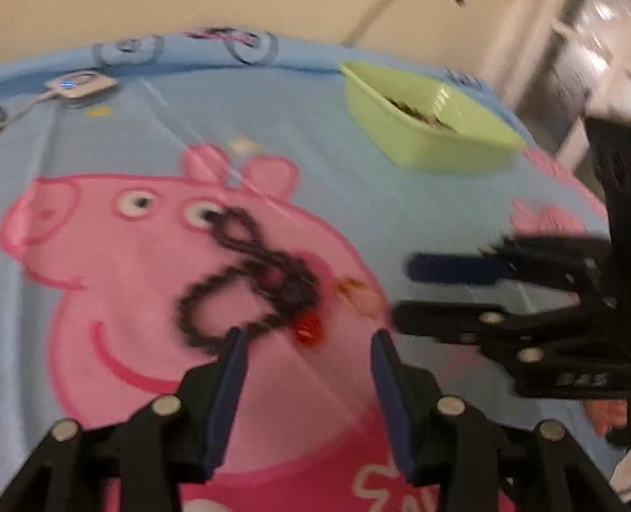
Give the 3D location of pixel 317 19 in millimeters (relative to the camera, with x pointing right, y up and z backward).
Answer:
(5, 345, -432)

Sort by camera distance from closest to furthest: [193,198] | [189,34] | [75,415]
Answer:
1. [75,415]
2. [193,198]
3. [189,34]

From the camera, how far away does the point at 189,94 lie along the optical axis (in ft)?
1.051

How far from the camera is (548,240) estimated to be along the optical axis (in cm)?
17.9

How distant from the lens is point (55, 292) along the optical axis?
14.5 centimetres

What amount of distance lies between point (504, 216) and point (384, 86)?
0.695 ft

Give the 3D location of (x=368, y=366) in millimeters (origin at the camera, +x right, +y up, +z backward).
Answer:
(26, -54, -165)

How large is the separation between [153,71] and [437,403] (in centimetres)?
42.7

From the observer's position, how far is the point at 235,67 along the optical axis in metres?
0.393

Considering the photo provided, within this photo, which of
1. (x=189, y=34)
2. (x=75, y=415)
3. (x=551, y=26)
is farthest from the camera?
(x=551, y=26)

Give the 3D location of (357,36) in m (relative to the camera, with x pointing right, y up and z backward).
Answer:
(0.068, 0.348, -0.479)

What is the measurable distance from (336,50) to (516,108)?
0.484m

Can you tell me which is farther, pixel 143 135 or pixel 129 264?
pixel 143 135

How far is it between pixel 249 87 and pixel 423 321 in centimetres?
32.4

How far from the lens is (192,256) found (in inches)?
7.28

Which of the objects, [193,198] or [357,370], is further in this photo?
[193,198]

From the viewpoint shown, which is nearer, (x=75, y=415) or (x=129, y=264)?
(x=75, y=415)

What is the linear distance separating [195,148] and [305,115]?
0.434 ft

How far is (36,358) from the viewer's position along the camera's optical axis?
4.72 inches

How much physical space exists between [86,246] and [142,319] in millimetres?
62

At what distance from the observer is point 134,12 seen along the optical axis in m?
0.310

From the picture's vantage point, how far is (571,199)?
0.396 metres

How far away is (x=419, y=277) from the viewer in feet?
0.629
